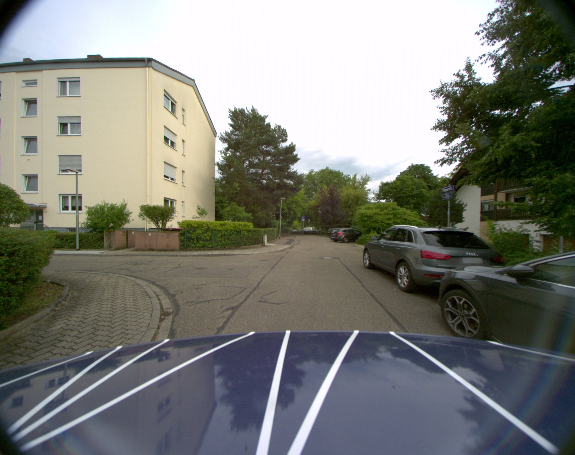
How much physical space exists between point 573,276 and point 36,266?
6.17m

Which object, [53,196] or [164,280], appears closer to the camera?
[164,280]

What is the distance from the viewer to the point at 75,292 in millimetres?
4730

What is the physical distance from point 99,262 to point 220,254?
511 centimetres

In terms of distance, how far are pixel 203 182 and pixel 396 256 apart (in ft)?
70.8

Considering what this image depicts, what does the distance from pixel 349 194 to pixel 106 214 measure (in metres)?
33.0

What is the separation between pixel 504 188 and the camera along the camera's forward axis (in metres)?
6.56

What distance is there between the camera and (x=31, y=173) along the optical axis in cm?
1467

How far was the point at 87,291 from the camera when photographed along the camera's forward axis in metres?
4.77

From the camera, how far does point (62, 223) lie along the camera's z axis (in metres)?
14.6

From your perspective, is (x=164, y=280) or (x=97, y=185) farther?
(x=97, y=185)

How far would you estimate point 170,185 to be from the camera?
16.4 m

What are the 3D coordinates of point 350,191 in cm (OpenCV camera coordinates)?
(1115, -687, 3660)

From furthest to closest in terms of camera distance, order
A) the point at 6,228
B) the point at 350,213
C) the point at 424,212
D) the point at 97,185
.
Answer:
the point at 350,213
the point at 424,212
the point at 97,185
the point at 6,228

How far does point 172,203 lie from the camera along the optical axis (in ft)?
56.8

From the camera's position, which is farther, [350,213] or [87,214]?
[350,213]

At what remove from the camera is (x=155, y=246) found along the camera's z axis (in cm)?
1127

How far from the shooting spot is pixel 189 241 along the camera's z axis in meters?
11.9

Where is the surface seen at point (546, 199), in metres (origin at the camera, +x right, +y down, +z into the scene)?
(5.53, -0.65, 4.34)

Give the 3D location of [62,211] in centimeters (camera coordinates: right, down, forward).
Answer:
(-1650, -130, 1470)

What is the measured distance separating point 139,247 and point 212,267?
253 inches

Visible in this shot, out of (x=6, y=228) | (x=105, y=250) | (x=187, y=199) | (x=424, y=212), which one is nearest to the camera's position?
(x=6, y=228)

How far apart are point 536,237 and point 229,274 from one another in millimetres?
8017
